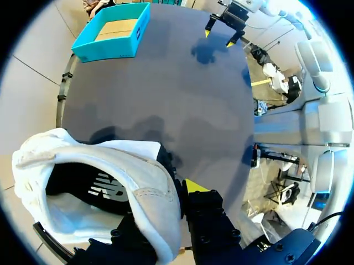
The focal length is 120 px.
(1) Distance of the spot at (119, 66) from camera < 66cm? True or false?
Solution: True.
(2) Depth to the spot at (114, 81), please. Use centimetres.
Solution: Its depth is about 40.9cm.
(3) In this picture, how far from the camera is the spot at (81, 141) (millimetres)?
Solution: I'd estimate 380mm.
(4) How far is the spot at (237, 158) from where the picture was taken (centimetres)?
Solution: 50.8cm or so.
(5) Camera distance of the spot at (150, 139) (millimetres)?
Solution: I'd estimate 437mm.
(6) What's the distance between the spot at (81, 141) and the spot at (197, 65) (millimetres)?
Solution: About 627mm.
